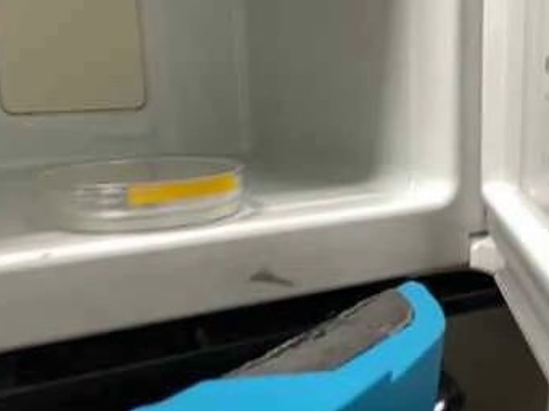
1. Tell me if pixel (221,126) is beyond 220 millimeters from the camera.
Yes.
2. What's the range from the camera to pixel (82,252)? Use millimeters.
277 millimeters.
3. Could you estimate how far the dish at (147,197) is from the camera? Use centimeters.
29.1 centimeters.
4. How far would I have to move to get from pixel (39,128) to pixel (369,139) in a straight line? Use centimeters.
24.4 centimeters.
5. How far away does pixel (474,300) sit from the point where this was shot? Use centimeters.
33.0 centimeters.
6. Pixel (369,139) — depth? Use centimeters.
40.2 centimeters.
